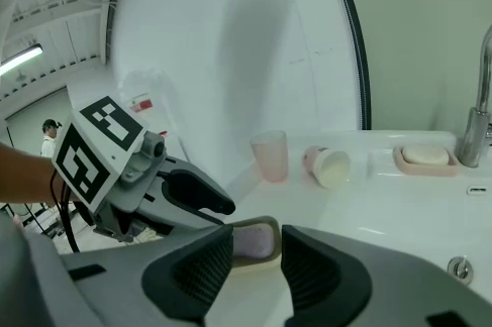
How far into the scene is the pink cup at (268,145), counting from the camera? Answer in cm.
29 cm.
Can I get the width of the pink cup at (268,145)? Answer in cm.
7 cm.
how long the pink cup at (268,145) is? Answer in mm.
111 mm.
